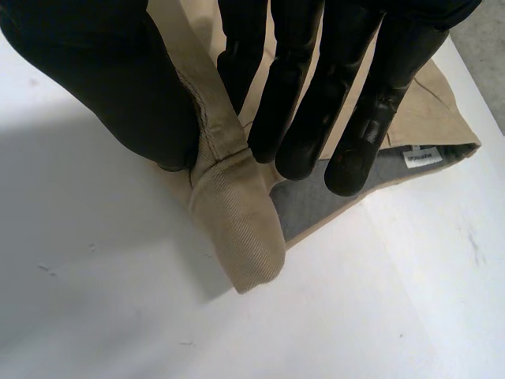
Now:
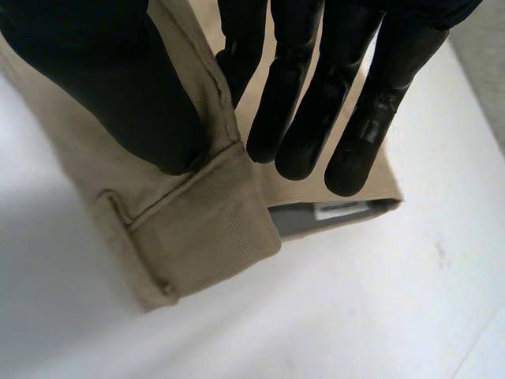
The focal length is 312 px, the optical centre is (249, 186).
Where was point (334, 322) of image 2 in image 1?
[388, 351]
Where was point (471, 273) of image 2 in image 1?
[503, 265]
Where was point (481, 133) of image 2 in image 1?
[483, 113]
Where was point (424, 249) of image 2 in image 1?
[458, 245]
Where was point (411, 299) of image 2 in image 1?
[457, 306]
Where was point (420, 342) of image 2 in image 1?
[474, 357]
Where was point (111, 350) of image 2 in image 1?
out of view
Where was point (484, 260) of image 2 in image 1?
out of view
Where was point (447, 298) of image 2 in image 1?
[488, 297]
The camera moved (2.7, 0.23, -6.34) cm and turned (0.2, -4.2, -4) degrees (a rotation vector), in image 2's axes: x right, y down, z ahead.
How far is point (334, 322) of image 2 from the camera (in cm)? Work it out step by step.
Match in image 1: (388, 351)
Lens distortion: small
Corrected for the turn = (388, 351) rotated by (-0.2, 4.2, 4) degrees = (404, 369)
Shift in x = 404 - 334 = 70 px
Pixels from centre = 404 - 249 = 155 px
Depth = (focal length * move right - pixels from centre * move ahead) / shift = (312 * 2.7 - 155 * (-6.34)) / 70 = (842.4 - (-982.7)) / 70 = 1825.1 / 70 = 26.1 cm
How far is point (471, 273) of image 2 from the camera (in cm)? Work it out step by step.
Match in image 1: (503, 265)
Lens distortion: small
Corrected for the turn = (503, 265) rotated by (-0.2, 4.2, 4) degrees = (537, 291)
Shift in x = 537 - 471 = 66 px
Pixels from centre = 537 - 249 = 288 px
Depth = (focal length * move right - pixels from centre * move ahead) / shift = (312 * 2.7 - 288 * (-6.34)) / 66 = (842.4 - (-1825.92)) / 66 = 2668.32 / 66 = 40.4 cm
